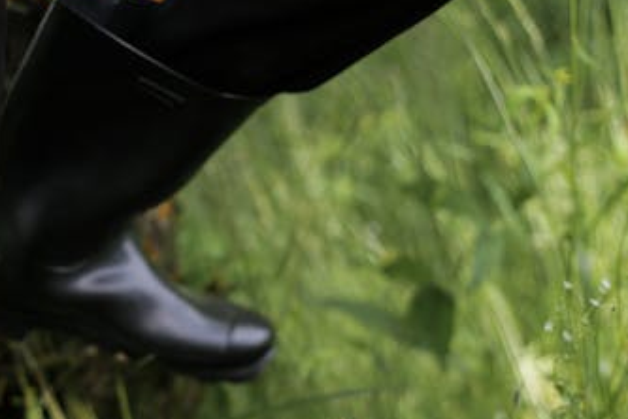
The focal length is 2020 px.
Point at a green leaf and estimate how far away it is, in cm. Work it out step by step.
Pixel: (413, 321)
Edges: (323, 302), (453, 323)
Span in pixels = √((453 − 323)² + (323 − 302)²) = 132 px
Real span ≈ 13.7 cm
Depth = focal length × real span ÷ span in pixels = 2020 × 13.7 ÷ 132 = 209.7 cm
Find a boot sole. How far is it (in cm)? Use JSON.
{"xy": [125, 344], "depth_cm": 181.6}
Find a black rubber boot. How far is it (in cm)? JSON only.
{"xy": [97, 189], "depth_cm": 168.2}
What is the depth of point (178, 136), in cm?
163.3
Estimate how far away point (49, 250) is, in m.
1.724
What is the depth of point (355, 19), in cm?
151.2
